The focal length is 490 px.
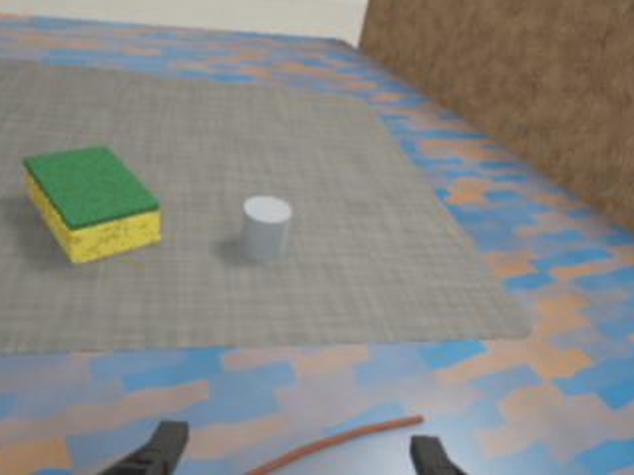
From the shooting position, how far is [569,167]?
0.575m

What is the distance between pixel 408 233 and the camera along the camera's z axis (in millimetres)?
402

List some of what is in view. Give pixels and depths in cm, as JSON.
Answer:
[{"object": "cylinder", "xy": [265, 227], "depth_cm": 32.2}, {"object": "sponge", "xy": [92, 201], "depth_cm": 30.2}]

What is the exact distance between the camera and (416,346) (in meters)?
0.300

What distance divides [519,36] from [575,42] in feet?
0.261

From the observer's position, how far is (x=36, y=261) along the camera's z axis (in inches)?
11.62

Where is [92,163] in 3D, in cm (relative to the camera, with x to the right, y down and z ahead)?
(-15.7, -5.1, 33.7)

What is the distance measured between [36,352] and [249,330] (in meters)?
0.110

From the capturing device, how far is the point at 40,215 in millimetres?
331

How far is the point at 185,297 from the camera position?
0.295 metres

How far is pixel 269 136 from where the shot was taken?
0.504m

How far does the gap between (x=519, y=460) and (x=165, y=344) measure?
0.635 feet

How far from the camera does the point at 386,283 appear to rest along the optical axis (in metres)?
0.344

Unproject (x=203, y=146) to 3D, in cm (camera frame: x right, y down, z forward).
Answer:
(-10.8, -8.6, 45.9)
